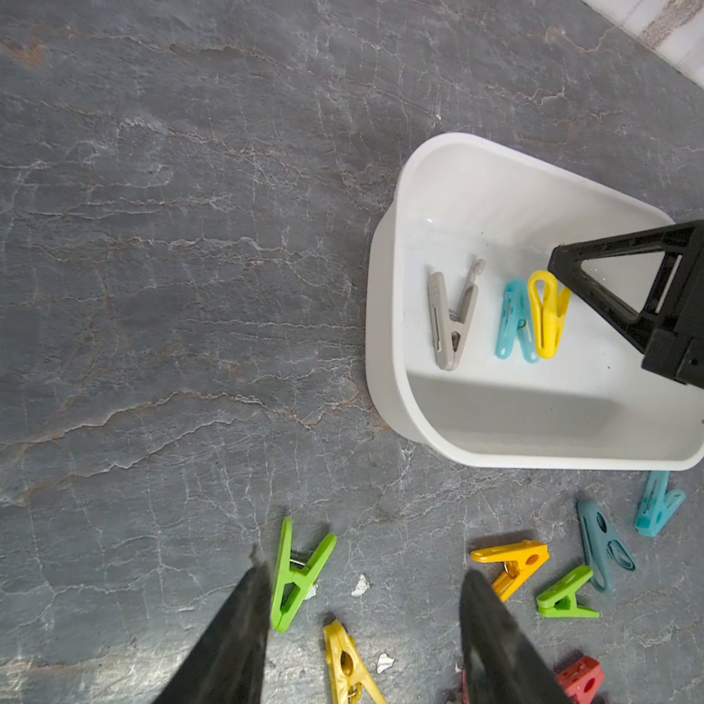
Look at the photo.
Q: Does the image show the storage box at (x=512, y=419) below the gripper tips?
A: No
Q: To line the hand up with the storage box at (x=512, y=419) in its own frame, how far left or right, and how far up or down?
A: Right 10.4 centimetres; down 7.3 centimetres
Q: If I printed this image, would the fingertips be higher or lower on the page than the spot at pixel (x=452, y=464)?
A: Lower
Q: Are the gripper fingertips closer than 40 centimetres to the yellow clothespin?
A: Yes
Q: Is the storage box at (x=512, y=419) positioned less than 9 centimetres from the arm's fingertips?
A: No
